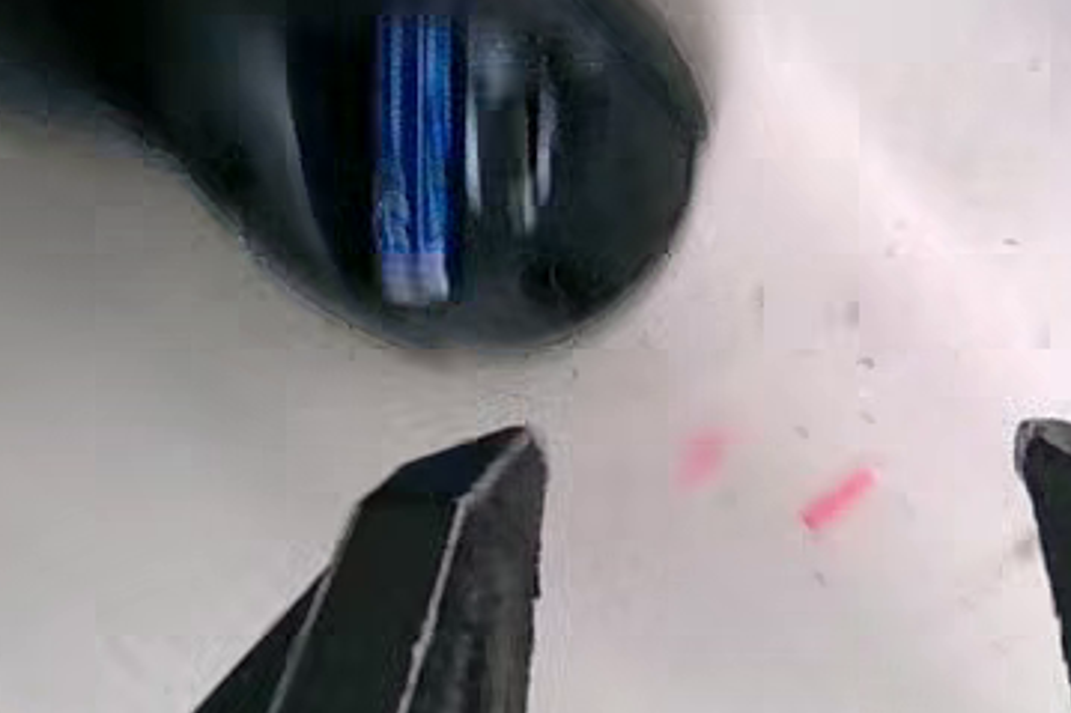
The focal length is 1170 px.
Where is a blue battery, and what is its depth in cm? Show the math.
Position in the image: (419, 85)
Opposite edges: (412, 305), (422, 16)
Span in pixels = √((422 − 412)² + (305 − 16)²) = 289 px
Physical span ≈ 3.7 cm
Distance = focal length × physical span / span in pixels = 1170 × 3.7 / 289 = 15.0 cm
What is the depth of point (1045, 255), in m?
0.154
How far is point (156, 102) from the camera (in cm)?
14.6
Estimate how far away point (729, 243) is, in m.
0.161
